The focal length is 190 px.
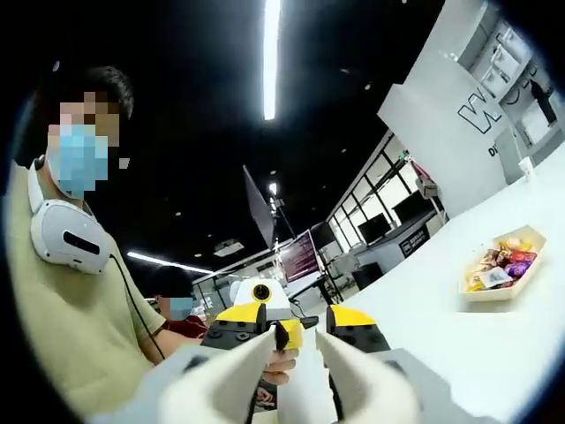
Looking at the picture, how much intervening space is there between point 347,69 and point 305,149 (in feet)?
5.090

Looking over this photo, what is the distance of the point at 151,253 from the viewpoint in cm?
360.1

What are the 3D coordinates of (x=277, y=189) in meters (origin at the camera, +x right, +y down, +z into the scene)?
(-0.309, -0.655, 3.777)

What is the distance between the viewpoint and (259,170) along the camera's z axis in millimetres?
2977

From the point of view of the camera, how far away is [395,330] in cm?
27.6

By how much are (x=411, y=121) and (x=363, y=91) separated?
0.854 metres

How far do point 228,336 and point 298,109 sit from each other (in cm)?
258.6

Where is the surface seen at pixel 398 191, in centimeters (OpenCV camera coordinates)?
(235.2, -67.2, 363.7)

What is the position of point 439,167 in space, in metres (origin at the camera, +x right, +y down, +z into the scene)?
(2.066, -0.763, 1.950)

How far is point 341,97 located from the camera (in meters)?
2.155

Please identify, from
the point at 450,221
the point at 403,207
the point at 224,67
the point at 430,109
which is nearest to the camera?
the point at 450,221

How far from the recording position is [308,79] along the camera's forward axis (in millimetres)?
1737

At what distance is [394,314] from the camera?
1.128 ft

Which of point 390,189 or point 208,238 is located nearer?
point 390,189

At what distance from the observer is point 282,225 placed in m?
5.956

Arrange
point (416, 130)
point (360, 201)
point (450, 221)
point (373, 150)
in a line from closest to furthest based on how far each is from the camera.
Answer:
point (450, 221) → point (416, 130) → point (373, 150) → point (360, 201)

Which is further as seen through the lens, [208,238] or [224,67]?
[208,238]

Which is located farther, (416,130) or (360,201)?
(360,201)

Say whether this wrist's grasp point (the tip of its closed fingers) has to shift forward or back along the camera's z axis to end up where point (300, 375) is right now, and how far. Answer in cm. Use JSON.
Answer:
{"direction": "forward", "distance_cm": 14.4}

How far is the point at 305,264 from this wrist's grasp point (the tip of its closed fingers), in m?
0.873

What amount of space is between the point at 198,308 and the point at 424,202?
23.593ft

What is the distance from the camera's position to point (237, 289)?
0.256 m

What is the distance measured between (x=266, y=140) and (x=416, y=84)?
2.465 metres

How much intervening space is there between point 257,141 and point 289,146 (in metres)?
0.568

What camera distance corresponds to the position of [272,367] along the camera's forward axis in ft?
0.567

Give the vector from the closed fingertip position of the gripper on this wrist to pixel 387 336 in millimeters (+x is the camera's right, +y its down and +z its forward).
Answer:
(170, 165, 147)

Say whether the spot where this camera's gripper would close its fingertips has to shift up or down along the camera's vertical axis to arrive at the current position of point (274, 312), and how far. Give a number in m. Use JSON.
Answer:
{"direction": "down", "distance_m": 0.065}
